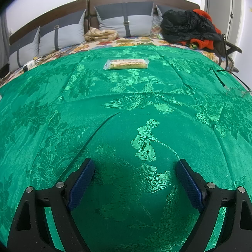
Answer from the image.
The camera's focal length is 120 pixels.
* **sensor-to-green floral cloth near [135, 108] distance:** 16 cm
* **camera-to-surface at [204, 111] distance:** 15 cm
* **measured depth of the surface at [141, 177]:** 11 cm
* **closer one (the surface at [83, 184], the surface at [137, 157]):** The surface at [83, 184]
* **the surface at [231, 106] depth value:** 16 cm
